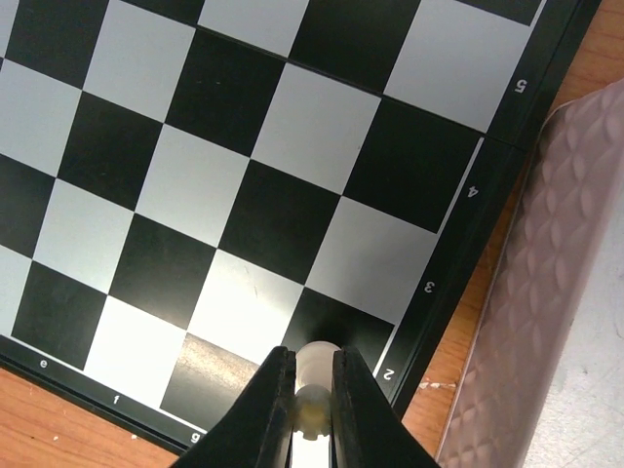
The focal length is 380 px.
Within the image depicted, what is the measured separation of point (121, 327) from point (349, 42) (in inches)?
4.81

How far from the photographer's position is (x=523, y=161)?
0.112 m

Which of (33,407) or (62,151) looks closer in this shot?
(62,151)

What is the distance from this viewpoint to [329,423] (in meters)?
0.084

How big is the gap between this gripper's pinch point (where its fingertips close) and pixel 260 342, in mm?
38

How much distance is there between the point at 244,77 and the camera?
12.0 cm

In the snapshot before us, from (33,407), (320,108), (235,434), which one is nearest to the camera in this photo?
(235,434)

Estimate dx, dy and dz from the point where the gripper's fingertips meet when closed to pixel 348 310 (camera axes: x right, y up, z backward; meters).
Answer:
(0.010, 0.007, -0.027)

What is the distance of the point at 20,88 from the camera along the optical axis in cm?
13.1

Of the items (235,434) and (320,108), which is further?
(320,108)

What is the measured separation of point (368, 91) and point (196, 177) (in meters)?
0.061

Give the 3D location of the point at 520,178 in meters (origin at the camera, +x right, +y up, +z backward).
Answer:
(0.068, 0.017, -0.124)

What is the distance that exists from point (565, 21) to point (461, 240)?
0.068 metres

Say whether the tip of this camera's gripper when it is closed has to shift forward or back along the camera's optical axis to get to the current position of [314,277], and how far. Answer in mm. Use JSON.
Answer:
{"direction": "forward", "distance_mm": 28}

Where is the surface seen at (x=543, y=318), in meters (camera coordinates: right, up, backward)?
(0.056, -0.021, -0.091)

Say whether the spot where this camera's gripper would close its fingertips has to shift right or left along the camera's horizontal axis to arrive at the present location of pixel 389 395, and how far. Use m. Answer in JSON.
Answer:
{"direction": "right", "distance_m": 0.024}

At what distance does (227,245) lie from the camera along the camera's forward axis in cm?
12.6

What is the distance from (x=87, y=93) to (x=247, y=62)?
0.186 feet

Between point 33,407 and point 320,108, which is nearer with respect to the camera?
point 320,108

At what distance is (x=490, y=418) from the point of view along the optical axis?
104mm

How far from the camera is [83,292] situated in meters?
0.135

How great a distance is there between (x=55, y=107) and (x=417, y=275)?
0.441ft

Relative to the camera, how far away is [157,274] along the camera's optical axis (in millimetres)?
130

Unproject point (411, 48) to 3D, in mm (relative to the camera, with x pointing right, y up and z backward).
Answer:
(30, 55, -113)

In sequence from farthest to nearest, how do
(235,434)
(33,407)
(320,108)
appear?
1. (33,407)
2. (320,108)
3. (235,434)

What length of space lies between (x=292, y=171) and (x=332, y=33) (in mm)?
43

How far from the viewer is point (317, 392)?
0.088 metres
